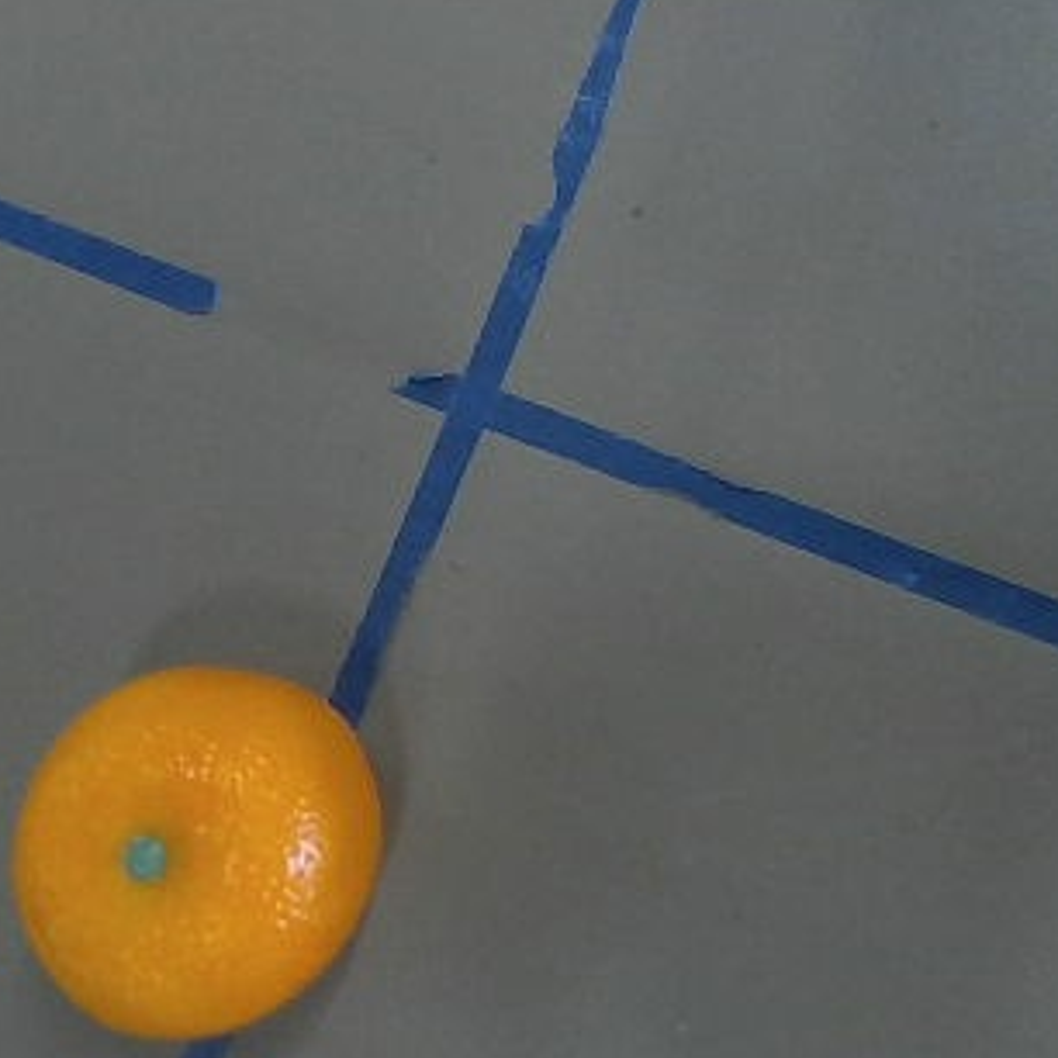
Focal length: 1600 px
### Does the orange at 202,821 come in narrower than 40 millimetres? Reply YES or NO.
NO

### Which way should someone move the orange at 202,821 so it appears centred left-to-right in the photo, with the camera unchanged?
right

